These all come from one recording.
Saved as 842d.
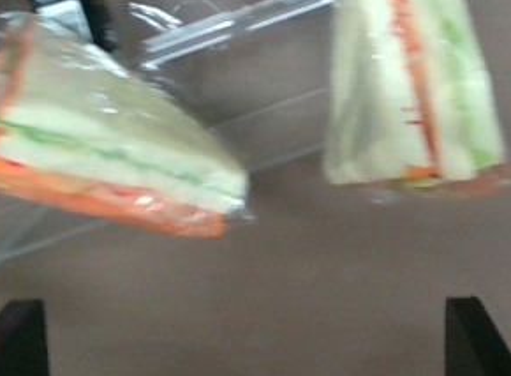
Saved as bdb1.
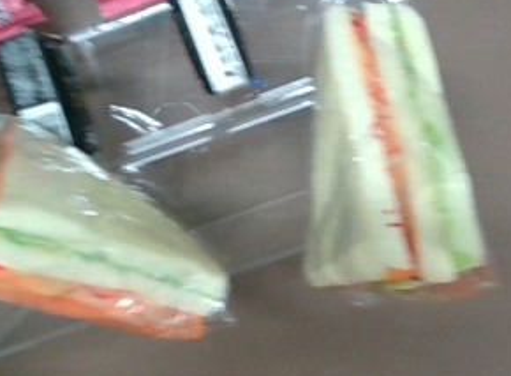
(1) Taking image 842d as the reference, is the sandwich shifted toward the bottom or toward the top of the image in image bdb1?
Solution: Toward the bottom
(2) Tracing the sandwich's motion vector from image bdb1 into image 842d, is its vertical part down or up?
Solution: Up
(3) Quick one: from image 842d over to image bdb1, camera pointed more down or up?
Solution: Up
